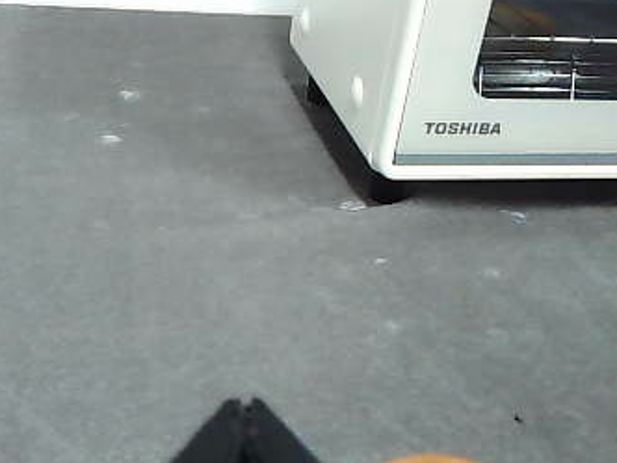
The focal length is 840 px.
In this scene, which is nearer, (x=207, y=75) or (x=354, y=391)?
(x=354, y=391)

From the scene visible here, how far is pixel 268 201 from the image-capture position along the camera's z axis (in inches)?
17.88

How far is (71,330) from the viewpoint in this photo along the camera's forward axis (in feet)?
1.105

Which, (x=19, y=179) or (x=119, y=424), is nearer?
(x=119, y=424)

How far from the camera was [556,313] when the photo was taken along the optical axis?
397 mm

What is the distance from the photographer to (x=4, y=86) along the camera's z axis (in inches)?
21.58

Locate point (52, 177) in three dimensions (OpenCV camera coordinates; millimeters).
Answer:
(-138, -29, 448)

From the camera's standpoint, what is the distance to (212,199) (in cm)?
44.9

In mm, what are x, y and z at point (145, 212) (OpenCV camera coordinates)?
(-83, -10, 427)

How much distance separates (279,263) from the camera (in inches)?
15.86

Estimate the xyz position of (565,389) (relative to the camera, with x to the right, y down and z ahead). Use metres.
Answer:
(0.103, 0.064, 0.349)

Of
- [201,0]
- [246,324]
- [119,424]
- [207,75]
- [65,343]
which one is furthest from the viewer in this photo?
[201,0]

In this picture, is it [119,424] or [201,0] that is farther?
[201,0]

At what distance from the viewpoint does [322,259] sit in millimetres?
411

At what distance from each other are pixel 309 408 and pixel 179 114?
28.1cm

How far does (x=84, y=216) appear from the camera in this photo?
1.362ft

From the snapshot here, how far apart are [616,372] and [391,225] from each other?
13.5cm

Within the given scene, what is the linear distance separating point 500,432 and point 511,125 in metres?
0.178

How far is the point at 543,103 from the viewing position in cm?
43.7

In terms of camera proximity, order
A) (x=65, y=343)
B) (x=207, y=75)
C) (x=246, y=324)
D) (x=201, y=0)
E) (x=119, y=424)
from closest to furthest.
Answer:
(x=119, y=424) → (x=65, y=343) → (x=246, y=324) → (x=207, y=75) → (x=201, y=0)

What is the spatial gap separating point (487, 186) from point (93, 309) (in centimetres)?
25.4

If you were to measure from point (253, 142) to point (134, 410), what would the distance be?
251 millimetres

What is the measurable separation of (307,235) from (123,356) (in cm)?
13.4
